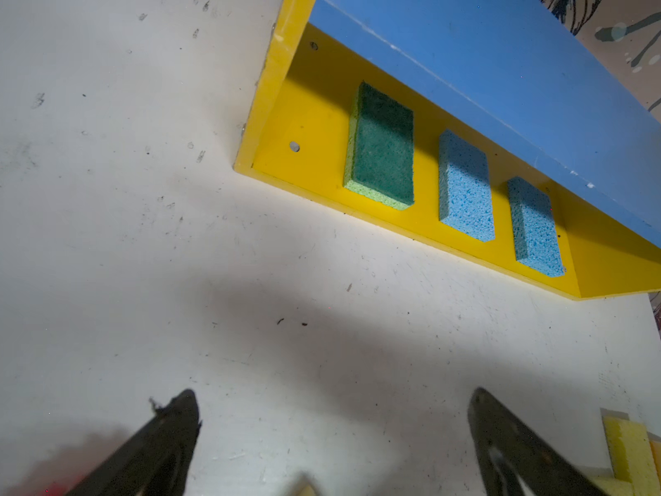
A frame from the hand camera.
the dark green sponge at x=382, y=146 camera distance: 27.2 cm
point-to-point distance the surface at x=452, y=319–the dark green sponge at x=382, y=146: 18.3 cm
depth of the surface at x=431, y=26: 14.8 cm
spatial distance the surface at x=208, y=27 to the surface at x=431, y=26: 21.6 cm
